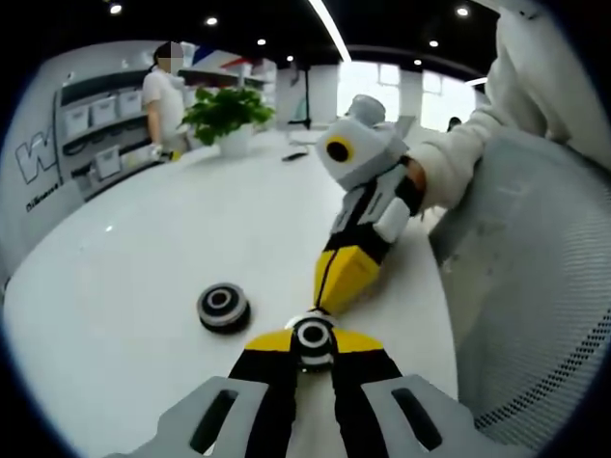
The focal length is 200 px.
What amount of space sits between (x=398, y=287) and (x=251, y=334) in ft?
0.449

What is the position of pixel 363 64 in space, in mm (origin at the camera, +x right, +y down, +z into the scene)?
(1399, -4117, 3733)

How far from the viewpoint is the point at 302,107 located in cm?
185.7

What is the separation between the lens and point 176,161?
860mm

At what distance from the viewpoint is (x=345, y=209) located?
0.664ft

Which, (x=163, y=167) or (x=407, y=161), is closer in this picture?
(x=407, y=161)

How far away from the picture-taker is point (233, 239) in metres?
0.249

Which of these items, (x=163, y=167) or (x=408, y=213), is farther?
(x=163, y=167)

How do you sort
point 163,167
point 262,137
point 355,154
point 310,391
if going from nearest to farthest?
point 310,391, point 355,154, point 163,167, point 262,137

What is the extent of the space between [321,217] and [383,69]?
553.0cm

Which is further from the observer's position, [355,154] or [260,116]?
[260,116]

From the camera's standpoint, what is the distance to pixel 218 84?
8.518 ft

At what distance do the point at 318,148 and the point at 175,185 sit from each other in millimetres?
471

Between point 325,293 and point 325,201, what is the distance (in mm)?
228

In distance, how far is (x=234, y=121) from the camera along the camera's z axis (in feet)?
2.070

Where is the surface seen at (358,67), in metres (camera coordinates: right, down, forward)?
(1.282, -4.019, 3.820)

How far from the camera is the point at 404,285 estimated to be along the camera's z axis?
0.581ft

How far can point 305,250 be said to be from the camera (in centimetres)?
23.0

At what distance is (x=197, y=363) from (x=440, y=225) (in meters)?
0.321

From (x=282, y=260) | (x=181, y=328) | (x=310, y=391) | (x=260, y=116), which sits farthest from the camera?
(x=260, y=116)

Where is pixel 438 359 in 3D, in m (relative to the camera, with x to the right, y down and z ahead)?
(0.100, 0.097, 0.107)

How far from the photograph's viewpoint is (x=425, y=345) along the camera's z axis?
12.0 centimetres
